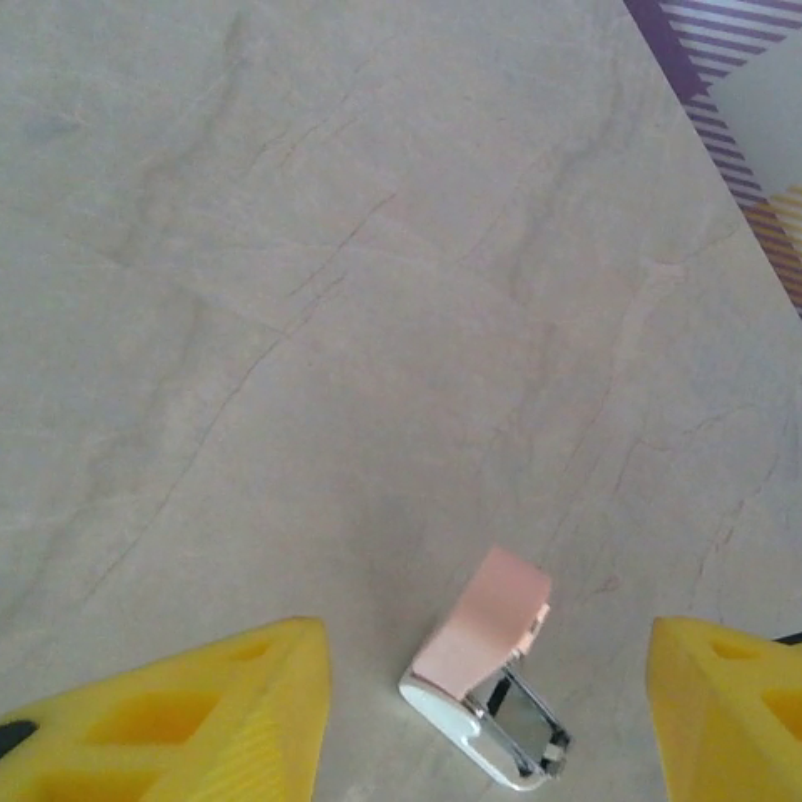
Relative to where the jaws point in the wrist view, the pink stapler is 5.8 cm down.
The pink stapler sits 15.8 cm from the camera.
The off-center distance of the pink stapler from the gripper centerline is 0.6 cm to the left.
